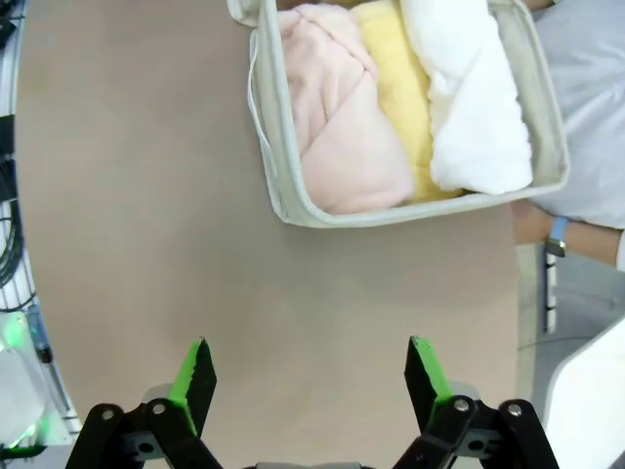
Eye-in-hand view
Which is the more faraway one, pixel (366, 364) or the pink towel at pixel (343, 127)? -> pixel (366, 364)
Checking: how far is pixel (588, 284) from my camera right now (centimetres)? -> 141.7 centimetres
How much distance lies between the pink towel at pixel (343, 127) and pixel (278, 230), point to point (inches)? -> 5.2 inches
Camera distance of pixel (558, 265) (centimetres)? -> 162.9 centimetres
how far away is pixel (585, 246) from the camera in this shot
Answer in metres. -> 0.422 metres
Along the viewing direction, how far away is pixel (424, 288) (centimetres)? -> 40.4 centimetres
